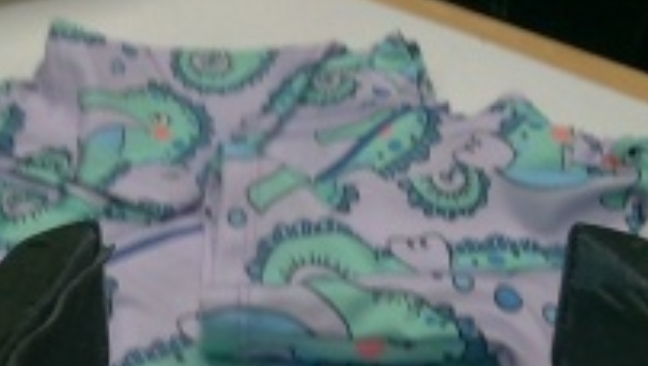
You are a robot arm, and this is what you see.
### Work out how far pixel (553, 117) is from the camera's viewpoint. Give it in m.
Roughly 0.380 m from the viewpoint.

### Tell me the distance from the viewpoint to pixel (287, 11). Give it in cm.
47.6 cm, roughly.

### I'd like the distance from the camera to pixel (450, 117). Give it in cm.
I'd estimate 32.1 cm.

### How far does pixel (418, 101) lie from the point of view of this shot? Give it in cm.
About 36.0 cm from the camera.

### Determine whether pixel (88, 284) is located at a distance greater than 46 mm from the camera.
yep

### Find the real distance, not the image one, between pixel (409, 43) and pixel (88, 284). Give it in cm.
Straight line: 32.0 cm.

